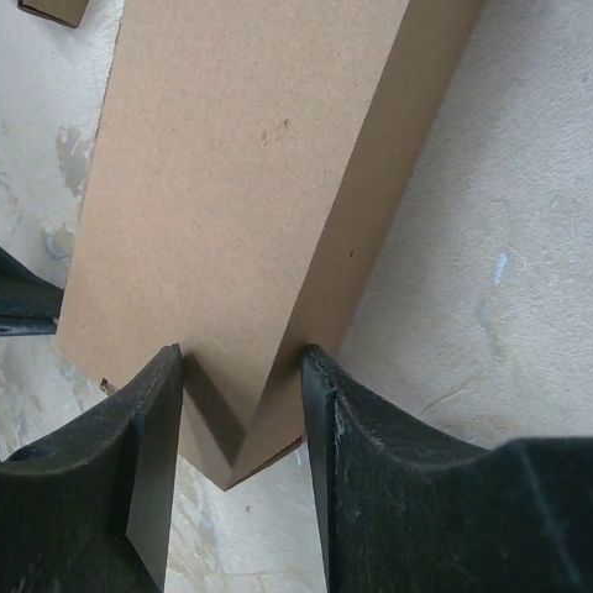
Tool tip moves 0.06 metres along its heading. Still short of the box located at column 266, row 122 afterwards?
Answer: Nope
